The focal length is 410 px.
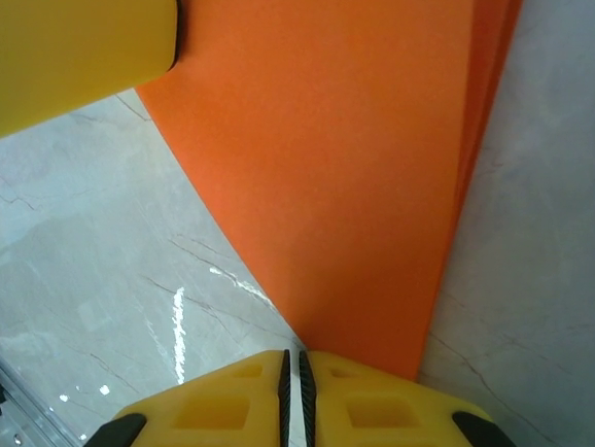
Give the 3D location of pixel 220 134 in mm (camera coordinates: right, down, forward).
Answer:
(-15, -18, 79)

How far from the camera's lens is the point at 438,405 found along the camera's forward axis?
6.6cm

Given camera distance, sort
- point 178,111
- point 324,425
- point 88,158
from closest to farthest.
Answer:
point 324,425
point 178,111
point 88,158

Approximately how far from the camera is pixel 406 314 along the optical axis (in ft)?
0.23

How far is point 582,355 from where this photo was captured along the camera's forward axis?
0.06m

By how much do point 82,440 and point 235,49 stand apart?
9.74 inches

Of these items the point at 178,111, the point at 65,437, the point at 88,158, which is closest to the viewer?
the point at 178,111

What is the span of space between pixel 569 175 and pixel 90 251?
0.449ft

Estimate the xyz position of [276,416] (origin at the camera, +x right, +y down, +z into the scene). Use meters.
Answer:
(-0.003, 0.031, 0.064)

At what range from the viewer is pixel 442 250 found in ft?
0.21

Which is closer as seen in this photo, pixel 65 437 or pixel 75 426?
pixel 75 426

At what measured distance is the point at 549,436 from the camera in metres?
0.07

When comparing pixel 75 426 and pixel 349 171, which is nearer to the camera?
pixel 349 171

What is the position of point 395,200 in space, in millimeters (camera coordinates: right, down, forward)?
(15, -4, 64)

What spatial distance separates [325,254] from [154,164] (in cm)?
5.1

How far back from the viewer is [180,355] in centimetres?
12.7

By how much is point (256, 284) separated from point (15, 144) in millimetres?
110

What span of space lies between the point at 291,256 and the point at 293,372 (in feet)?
0.11

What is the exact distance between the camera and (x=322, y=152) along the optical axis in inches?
2.67

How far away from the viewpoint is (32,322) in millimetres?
204

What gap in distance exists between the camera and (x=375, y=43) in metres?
0.06

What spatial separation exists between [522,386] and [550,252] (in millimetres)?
24

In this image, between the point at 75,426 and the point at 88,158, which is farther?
the point at 75,426
